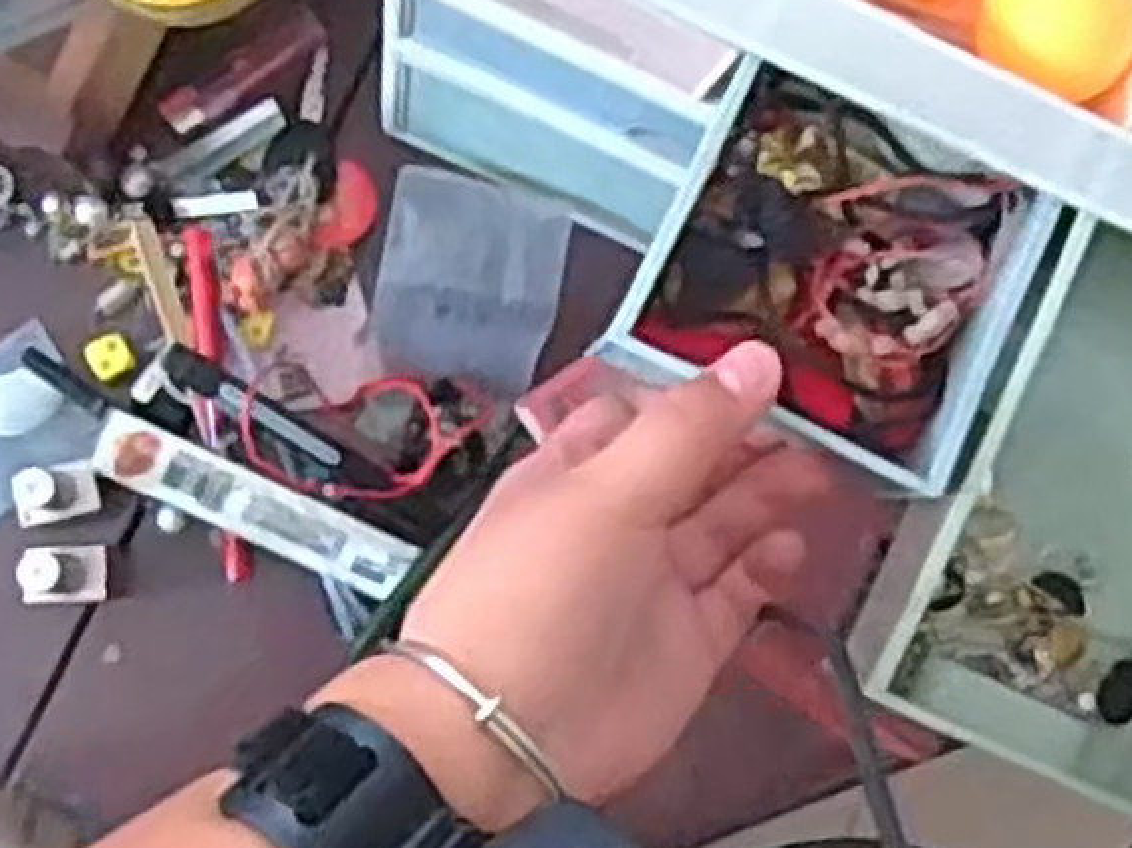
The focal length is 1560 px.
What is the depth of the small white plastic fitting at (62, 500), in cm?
59.7
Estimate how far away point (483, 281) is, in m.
0.621
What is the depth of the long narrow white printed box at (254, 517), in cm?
61.9
